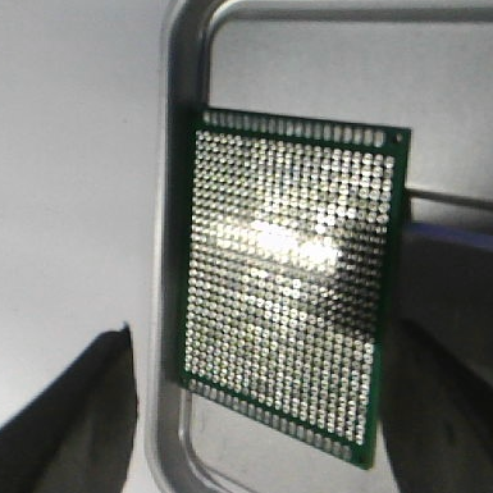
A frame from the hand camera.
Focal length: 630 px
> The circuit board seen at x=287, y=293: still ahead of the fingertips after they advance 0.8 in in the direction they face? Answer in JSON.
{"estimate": true}
